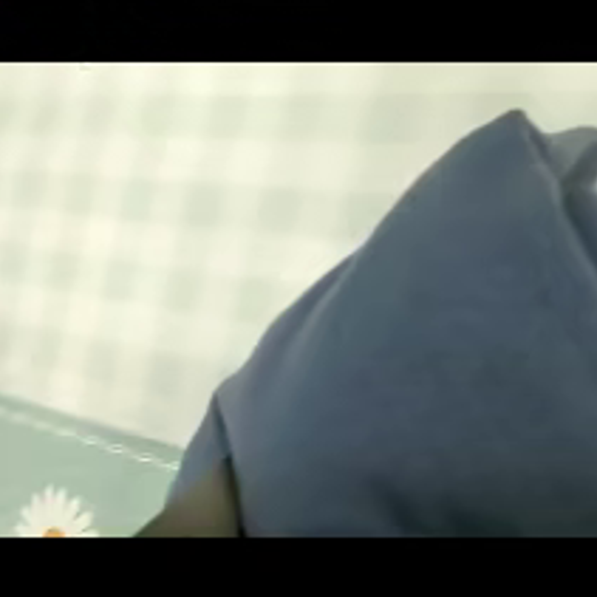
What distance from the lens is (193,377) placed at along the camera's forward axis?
60.2 centimetres

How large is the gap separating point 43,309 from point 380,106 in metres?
0.420

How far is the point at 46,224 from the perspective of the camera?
0.714 metres

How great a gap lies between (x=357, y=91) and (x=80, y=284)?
34.5 cm

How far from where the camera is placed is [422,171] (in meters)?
0.524

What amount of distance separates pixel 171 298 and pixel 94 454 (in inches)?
7.16

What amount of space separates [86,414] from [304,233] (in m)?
0.302

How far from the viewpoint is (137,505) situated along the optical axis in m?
0.613

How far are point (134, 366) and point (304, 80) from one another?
1.028ft

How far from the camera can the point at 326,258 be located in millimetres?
553

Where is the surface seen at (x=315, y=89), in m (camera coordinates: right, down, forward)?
(0.014, -0.182, 0.578)

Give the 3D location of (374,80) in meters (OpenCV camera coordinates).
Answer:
(0.063, -0.181, 0.555)

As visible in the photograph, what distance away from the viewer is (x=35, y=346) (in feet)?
2.319

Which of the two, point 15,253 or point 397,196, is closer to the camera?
point 397,196

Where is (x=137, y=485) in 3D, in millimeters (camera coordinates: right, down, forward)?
(-157, 182, 616)

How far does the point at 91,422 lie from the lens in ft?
2.148

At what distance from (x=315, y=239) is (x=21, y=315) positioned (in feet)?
1.226

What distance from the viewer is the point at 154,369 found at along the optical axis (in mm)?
625

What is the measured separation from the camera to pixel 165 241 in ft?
2.083
